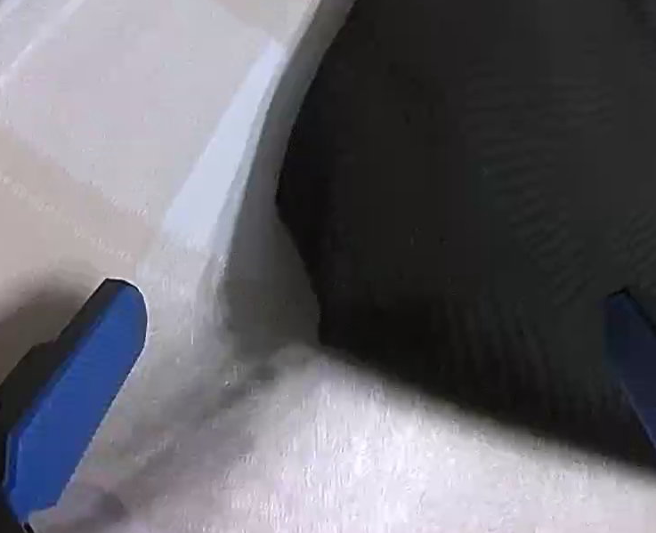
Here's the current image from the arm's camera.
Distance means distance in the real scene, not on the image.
Input: Between the point at x=652, y=365 and the point at x=228, y=166, what's the distance?
Output: About 12.6 cm
Input: Please verify whether the lens is less than 10 cm from the point at x=619, y=514.
Output: No
Input: What's nearer the camera in this picture, the point at x=652, y=365 or the point at x=221, y=287?
Output: The point at x=652, y=365
